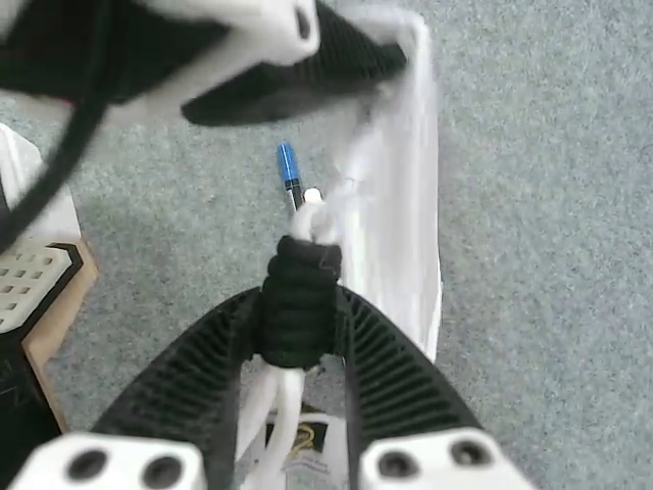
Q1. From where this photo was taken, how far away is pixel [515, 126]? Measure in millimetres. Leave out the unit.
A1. 352

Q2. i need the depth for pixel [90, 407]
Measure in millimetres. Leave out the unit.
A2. 280

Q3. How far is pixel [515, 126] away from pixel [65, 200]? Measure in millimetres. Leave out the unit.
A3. 311

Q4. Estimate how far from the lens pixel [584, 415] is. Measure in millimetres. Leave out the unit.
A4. 339

